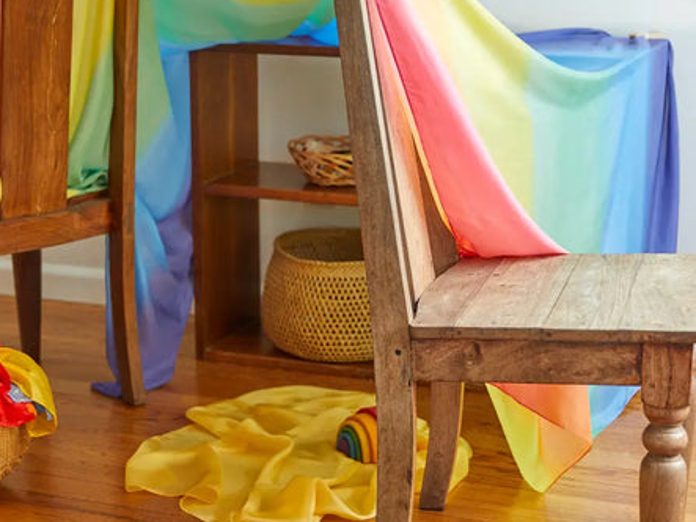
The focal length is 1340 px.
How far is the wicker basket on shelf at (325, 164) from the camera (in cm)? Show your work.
Edge pixels: (289, 153), (352, 153)
True size ≈ 14.2 cm
Apparent size = 352 - 289 = 63 px
Distance from the camera = focal length · true size / apparent size = 1340 · 14.2 / 63 = 302.0 cm
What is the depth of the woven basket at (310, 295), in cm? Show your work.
Edge pixels: (317, 227), (317, 362)
True size ≈ 30.1 cm
Apparent size = 362 - 227 = 135 px
Distance from the camera = focal length · true size / apparent size = 1340 · 30.1 / 135 = 298.8 cm
